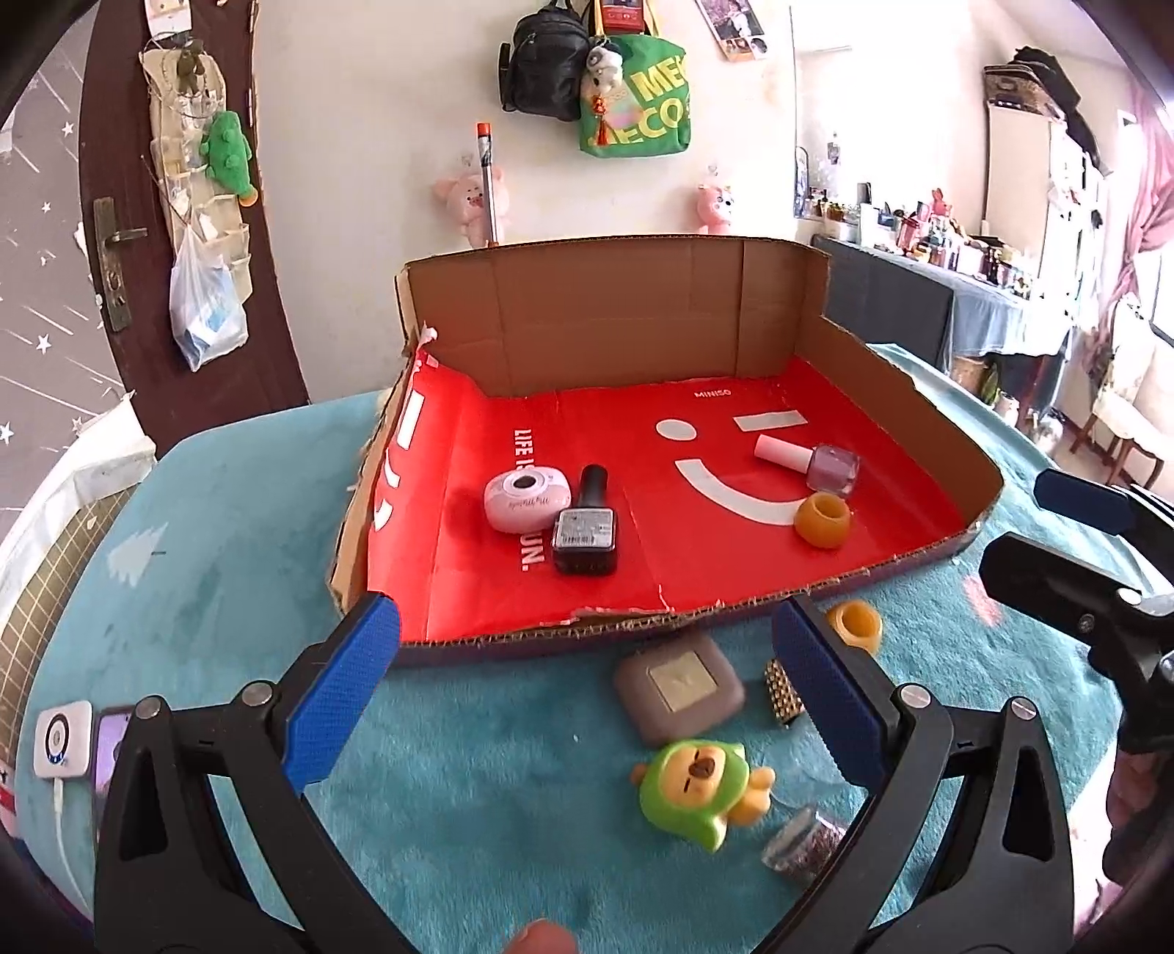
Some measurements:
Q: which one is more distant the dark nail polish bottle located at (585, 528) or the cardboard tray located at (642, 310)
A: the cardboard tray
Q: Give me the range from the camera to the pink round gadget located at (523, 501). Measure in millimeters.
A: 255 millimeters
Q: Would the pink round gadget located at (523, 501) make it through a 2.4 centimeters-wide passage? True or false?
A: false
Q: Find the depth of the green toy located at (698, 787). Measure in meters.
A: 0.123 meters
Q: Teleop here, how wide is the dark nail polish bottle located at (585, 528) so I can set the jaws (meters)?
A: 0.032 meters
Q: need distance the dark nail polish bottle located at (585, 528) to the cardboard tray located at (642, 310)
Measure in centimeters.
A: 21.7 centimeters
